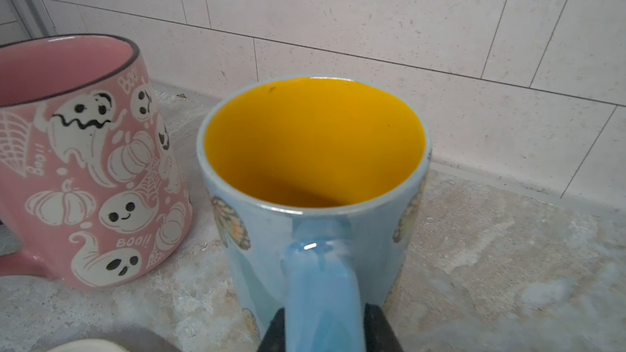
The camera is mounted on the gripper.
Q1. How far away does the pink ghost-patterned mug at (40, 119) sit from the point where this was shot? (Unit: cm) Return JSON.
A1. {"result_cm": 11.7}

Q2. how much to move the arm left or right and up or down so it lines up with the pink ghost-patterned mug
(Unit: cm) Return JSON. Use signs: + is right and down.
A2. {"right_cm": -11.1, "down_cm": -4.7}

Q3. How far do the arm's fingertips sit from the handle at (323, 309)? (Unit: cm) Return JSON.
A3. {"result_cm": 3.0}

